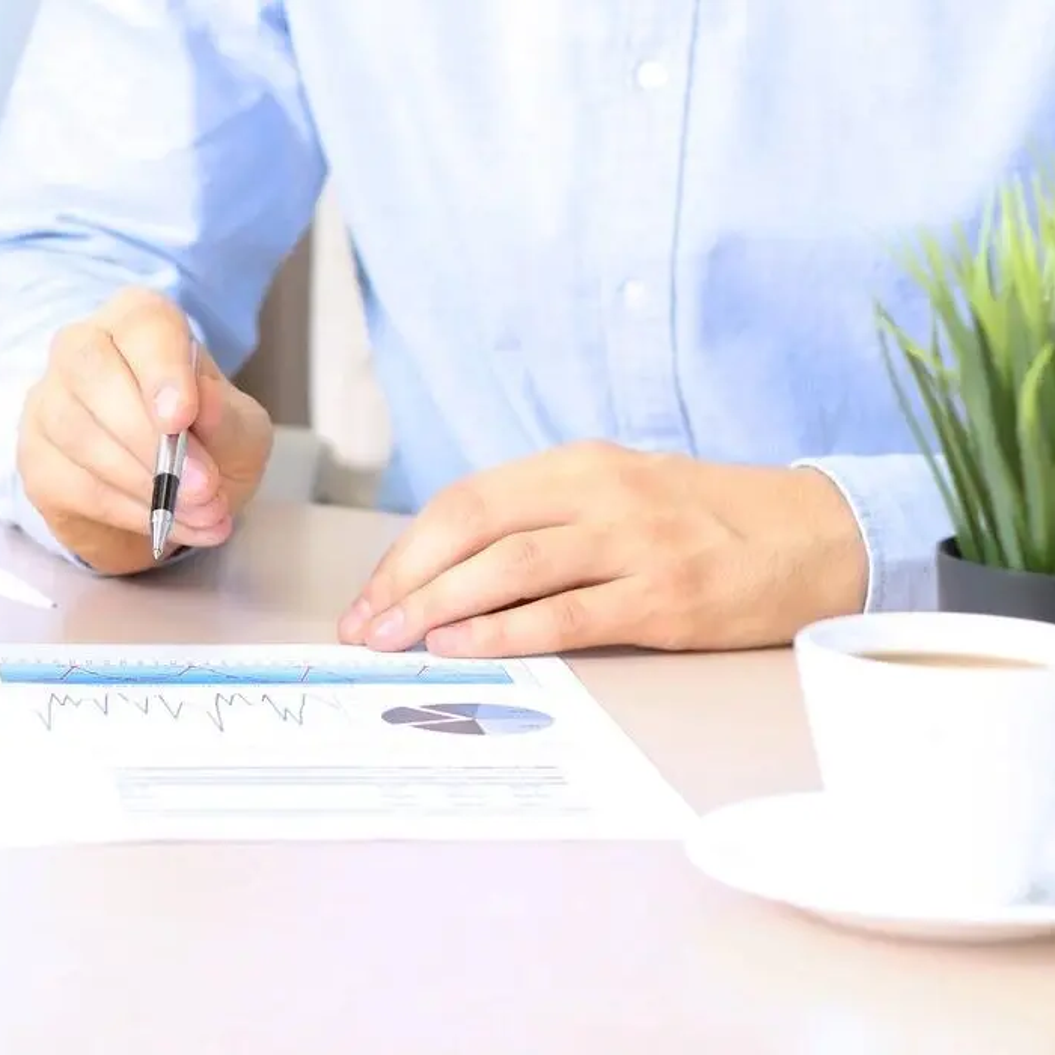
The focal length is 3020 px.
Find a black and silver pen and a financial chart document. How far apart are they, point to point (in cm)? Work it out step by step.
Black and silver pen: pixel (169, 475), depth ≈ 103.6 cm
Financial chart document: pixel (300, 748), depth ≈ 86.8 cm
Gap across the image ≈ 8.9 cm
Depth gap = 103.6 - 86.8 = 16.8 cm
Total distance = √(gap across the image² + depth gap²) = √(8.9² + 16.8²) = 19.0 cm
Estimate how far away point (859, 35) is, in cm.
119.2
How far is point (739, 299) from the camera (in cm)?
123.4
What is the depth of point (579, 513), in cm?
100.3
